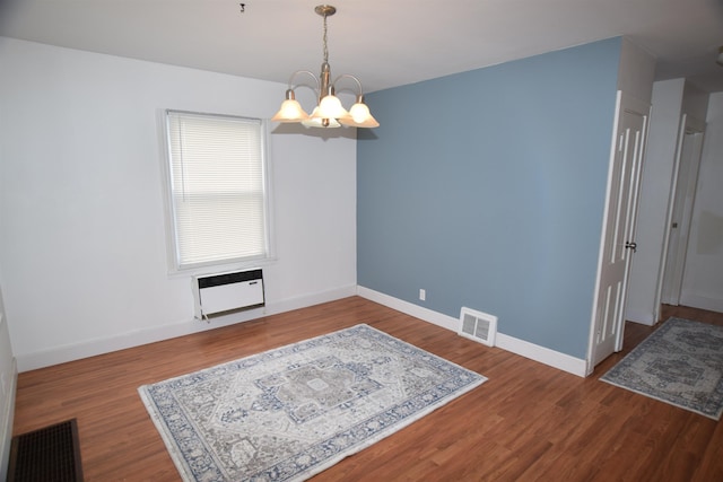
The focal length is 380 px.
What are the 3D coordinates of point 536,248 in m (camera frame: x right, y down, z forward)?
(1.50, 0.07, 3.29)

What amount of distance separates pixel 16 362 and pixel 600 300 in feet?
15.3

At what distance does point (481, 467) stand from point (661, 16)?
2858mm

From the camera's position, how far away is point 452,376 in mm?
3072

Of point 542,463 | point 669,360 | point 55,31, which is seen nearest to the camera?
point 542,463

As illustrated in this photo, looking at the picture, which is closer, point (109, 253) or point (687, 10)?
point (687, 10)

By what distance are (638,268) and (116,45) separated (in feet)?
17.7

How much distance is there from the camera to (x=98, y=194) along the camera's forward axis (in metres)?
3.27

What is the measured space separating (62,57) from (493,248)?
394 centimetres

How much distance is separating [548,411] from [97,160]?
4015 millimetres

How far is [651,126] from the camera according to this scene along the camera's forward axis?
400 cm

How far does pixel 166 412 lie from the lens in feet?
8.52

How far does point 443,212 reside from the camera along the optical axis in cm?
401

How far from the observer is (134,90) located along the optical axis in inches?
131

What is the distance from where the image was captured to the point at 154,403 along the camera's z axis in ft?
8.84

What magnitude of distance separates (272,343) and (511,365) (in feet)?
7.15

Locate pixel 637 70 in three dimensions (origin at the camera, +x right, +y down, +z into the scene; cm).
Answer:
(212, -131, 293)

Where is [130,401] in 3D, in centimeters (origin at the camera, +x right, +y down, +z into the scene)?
(-165, 115, 274)

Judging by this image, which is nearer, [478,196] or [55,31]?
[55,31]

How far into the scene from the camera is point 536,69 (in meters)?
3.13

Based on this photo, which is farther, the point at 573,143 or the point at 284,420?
the point at 573,143

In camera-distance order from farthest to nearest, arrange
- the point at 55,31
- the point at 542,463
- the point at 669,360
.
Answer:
the point at 669,360, the point at 55,31, the point at 542,463

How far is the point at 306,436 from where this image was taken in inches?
93.1
